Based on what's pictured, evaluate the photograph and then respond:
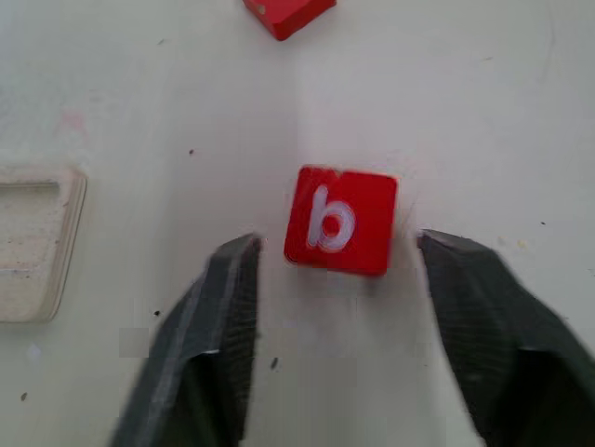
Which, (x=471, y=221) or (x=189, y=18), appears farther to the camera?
(x=189, y=18)

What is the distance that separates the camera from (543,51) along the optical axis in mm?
135

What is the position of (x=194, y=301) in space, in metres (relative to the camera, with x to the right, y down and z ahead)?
(-0.019, 0.015, 0.072)

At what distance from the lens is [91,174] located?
5.65 inches

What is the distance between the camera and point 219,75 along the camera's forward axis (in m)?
0.150

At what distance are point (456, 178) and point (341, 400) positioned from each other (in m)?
0.080

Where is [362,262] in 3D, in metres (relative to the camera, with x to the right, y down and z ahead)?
(0.020, 0.011, 0.104)

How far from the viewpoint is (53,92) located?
0.160 metres

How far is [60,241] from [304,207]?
0.307 feet

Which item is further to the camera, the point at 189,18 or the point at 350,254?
the point at 189,18

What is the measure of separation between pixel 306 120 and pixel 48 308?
0.376ft

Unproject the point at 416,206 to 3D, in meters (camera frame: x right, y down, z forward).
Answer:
(0.041, -0.006, 0.123)

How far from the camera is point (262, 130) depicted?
140mm

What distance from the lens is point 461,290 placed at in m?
0.076

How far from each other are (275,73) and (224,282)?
102mm

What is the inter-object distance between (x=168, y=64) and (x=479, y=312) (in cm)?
15.0

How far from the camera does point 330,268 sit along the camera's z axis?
0.345ft

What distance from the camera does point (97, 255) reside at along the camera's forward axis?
0.132 meters

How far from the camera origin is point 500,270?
0.074 meters

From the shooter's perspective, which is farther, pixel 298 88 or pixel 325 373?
pixel 298 88

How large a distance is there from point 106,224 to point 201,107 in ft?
0.191
